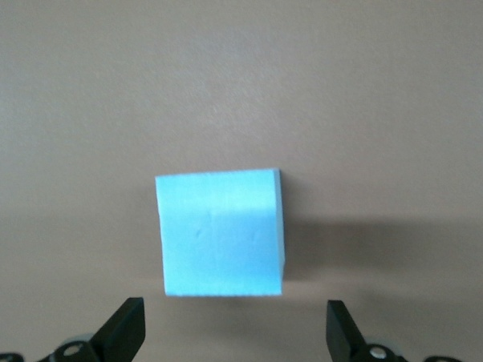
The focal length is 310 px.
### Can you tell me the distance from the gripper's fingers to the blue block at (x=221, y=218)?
~5cm.

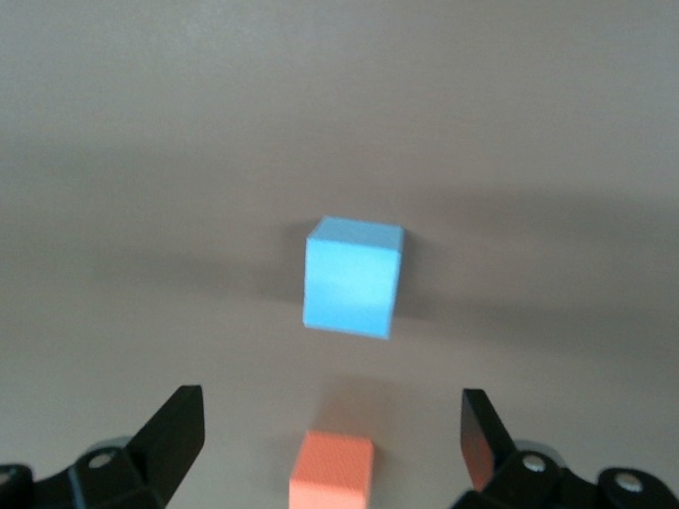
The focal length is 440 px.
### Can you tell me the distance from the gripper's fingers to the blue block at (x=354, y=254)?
~13cm.

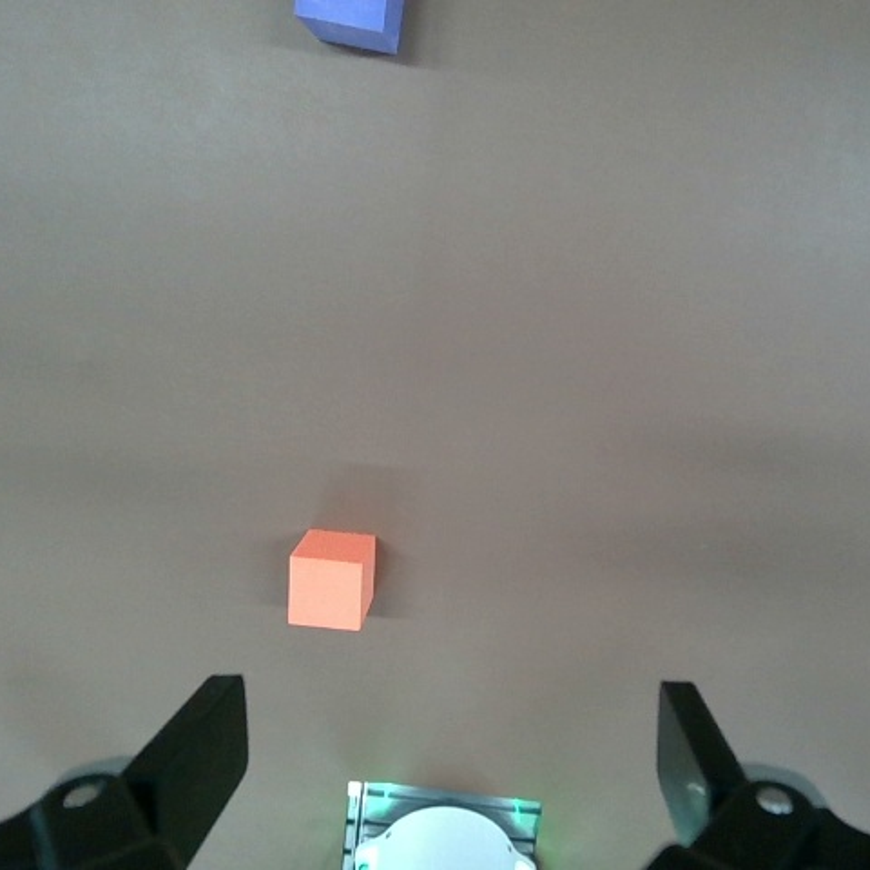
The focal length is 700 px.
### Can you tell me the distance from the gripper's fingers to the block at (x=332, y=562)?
~43cm.

